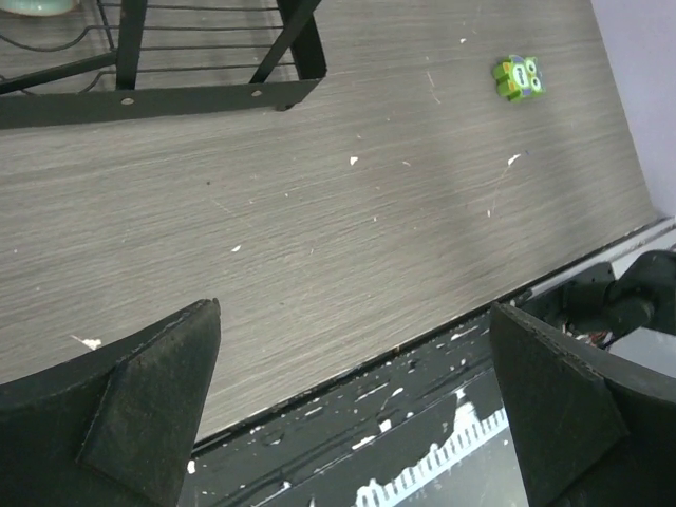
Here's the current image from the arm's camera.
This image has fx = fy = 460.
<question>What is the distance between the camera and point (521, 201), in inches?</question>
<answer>22.1 inches</answer>
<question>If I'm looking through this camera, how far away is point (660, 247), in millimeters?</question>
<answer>686 millimeters</answer>
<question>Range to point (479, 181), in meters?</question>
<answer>0.534 meters</answer>
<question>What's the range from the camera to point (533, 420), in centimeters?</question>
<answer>10.9 centimeters</answer>
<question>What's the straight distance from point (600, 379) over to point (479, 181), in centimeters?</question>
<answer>48.2 centimeters</answer>
